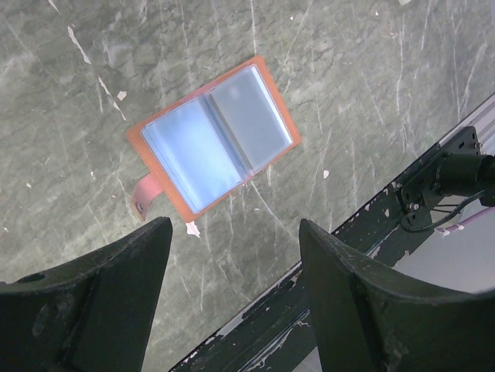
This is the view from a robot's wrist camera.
> Tell me the actual length of the card holder. In centimetres, please. Round it. Format: JSON
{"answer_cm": 16}
> What width must the gripper clear to close on the card holder? In centimetres, please. Round it. Format: JSON
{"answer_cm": 10}
> Camera-to-card holder range? In centimetres, please. Round it. Format: JSON
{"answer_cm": 29}
